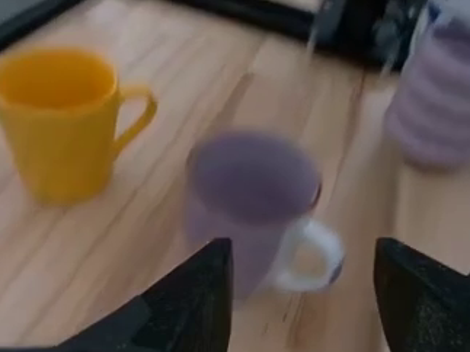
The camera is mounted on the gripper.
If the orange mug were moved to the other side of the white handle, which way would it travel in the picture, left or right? Right
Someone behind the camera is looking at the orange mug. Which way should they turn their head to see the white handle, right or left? Right
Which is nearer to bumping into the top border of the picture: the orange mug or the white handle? The orange mug
